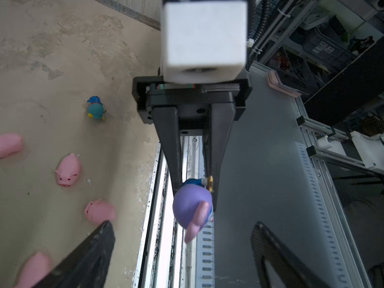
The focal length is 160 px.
Q1. How far would the fingers have to move in a straight line to touch the teal-hooded figurine located at (95, 109) in inches?
A1. 12.4

